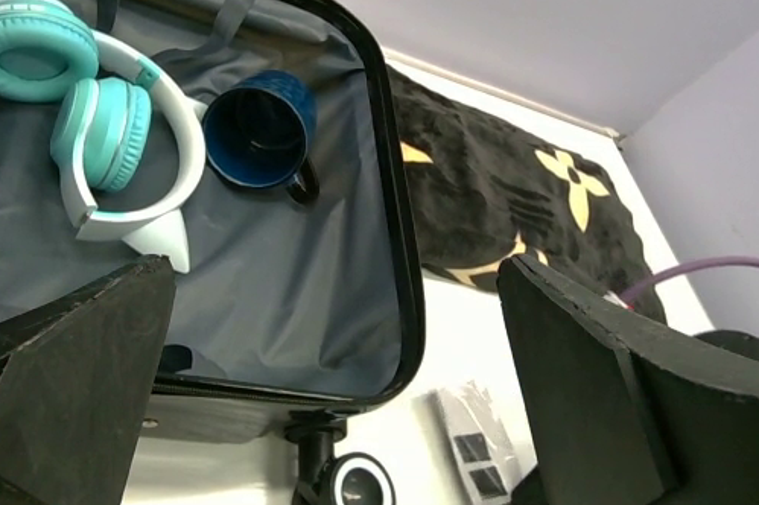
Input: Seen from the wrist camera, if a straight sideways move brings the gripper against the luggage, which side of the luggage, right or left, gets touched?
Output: right
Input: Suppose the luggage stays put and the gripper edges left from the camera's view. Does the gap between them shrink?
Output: yes
